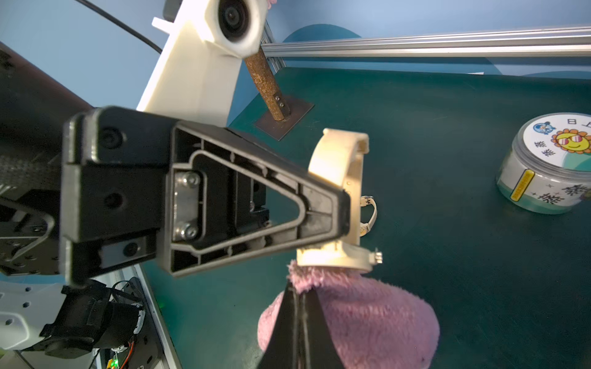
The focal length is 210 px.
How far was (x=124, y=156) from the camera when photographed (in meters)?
0.084

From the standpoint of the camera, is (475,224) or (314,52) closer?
(475,224)

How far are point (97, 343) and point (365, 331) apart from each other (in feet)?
1.526

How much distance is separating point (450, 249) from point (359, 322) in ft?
0.903

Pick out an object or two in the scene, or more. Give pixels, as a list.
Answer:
- fluffy pink cloth [367, 313]
- watch case [339, 256]

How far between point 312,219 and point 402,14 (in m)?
0.579

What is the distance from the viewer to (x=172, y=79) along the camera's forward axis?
0.321ft

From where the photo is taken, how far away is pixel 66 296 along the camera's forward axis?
31.3cm

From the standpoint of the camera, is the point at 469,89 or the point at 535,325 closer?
the point at 535,325

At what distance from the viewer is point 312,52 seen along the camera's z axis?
646mm

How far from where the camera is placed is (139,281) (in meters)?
0.466

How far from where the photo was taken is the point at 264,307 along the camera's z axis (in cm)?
33.7

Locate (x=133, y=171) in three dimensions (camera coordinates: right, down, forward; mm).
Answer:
(-70, -1, 89)

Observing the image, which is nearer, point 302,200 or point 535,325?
point 302,200

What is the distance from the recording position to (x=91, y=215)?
0.081 metres

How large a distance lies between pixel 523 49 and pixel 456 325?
0.430 m

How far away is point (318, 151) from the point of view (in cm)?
9.2

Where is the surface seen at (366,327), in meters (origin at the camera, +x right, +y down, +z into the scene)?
(0.032, 0.064, 0.092)
